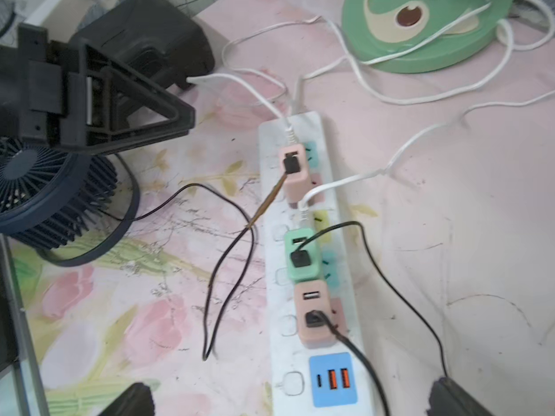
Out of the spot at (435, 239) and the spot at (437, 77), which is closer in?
Should be the spot at (435, 239).
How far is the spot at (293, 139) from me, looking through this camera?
I'd estimate 34.5cm.
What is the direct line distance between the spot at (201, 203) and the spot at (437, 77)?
It's about 33.6cm.
